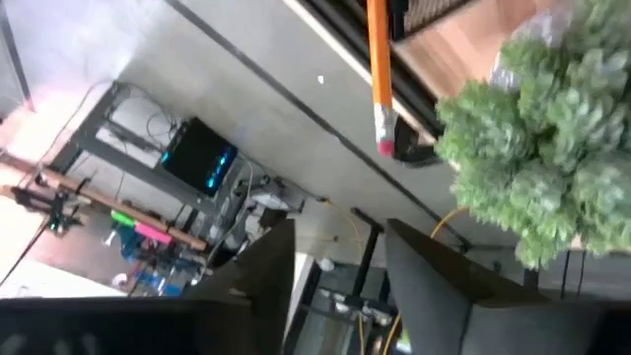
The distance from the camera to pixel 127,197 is 3.1 m.
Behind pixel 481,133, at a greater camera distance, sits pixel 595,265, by 2.1 m.
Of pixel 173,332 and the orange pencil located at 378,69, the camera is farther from the orange pencil located at 378,69.
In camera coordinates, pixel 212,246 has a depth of 2.9 m.
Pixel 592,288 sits 2.3 m from the camera.
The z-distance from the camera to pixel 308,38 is 1.4 m.
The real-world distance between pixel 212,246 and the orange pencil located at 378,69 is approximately 3.1 m.
